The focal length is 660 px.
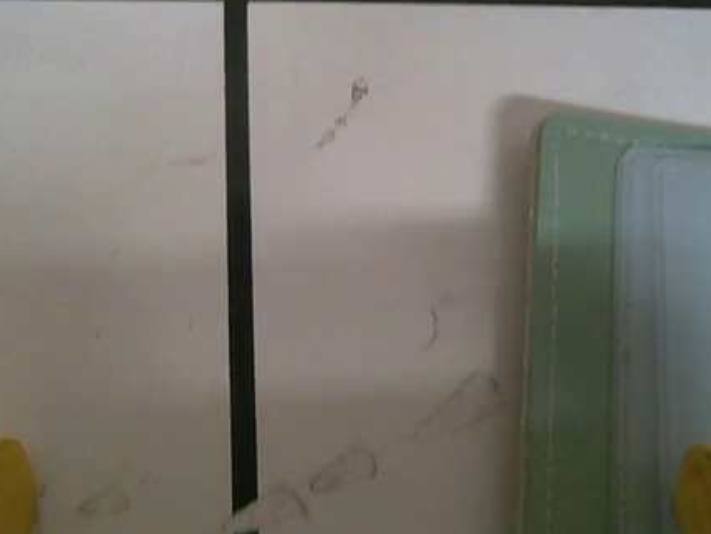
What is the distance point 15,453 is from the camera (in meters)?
0.091

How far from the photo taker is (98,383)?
100 mm

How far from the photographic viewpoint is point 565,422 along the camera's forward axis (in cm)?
10.6

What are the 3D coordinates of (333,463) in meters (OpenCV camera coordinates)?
(-0.003, 0.030, 0.103)

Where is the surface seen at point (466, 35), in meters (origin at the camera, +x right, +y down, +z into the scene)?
(0.019, -0.040, 0.112)

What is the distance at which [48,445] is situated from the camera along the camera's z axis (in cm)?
9.8

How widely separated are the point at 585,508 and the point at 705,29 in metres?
0.087

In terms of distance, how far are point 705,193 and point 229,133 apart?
8.1 cm

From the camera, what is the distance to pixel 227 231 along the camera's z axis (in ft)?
0.342

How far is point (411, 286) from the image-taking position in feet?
0.351

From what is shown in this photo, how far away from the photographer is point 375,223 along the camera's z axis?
0.352 feet

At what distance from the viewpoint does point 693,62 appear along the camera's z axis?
0.384 ft

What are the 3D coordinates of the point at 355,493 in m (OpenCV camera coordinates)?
(0.000, 0.035, 0.103)

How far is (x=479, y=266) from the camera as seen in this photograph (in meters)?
0.109

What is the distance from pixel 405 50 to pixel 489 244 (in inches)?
1.42

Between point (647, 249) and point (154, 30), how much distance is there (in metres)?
0.089

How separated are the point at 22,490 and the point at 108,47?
0.225 ft

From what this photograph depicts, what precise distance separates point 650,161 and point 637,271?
0.063 ft
